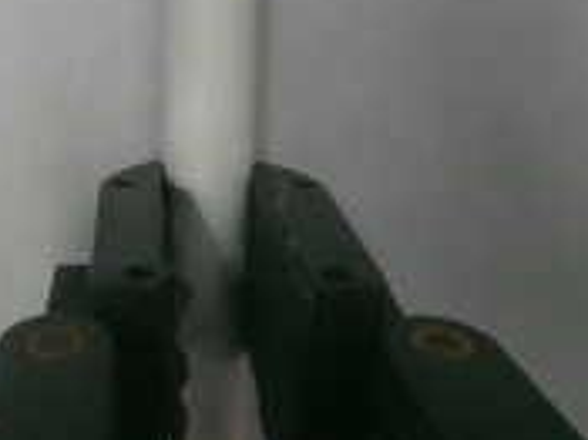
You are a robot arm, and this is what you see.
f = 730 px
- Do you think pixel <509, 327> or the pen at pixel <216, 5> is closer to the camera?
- the pen at pixel <216, 5>
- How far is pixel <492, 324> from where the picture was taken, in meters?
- 0.122 meters
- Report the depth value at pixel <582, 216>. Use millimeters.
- 124 millimeters
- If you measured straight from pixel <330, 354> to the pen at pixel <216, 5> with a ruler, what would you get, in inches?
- 1.7 inches
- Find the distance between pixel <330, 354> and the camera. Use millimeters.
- 74 millimeters
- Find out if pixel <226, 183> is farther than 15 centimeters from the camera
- nope
